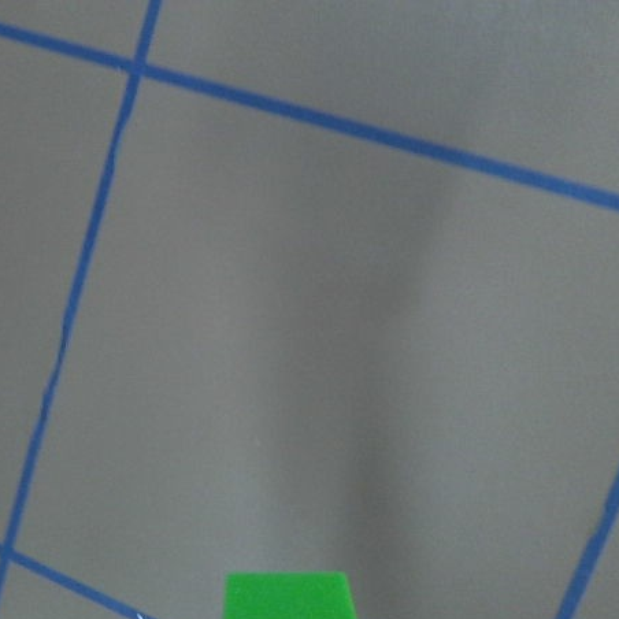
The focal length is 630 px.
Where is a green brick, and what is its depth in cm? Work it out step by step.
Pixel: (280, 615)
Edge pixels: (223, 614), (355, 614)
Span in pixels = 355 − 223 = 132 px
Physical span ≈ 3.0 cm
Depth = focal length × physical span ÷ span in pixels = 630 × 3.0 ÷ 132 = 14.3 cm
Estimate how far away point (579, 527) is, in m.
0.413
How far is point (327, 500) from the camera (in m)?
0.454
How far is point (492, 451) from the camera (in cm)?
42.3
